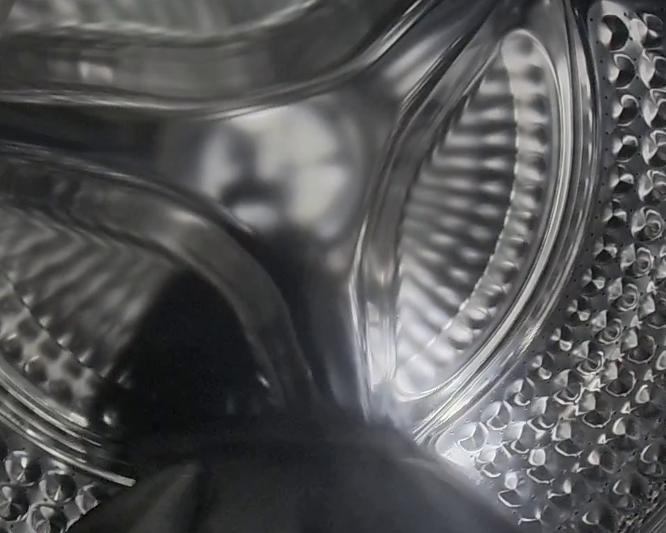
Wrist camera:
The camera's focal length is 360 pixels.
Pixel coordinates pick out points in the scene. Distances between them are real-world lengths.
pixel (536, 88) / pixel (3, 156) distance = 34 centimeters
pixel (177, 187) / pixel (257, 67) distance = 7 centimeters
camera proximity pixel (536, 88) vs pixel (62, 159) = pixel (62, 159)
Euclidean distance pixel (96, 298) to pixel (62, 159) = 8 centimeters
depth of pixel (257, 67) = 16 centimeters
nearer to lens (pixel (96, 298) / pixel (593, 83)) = pixel (96, 298)
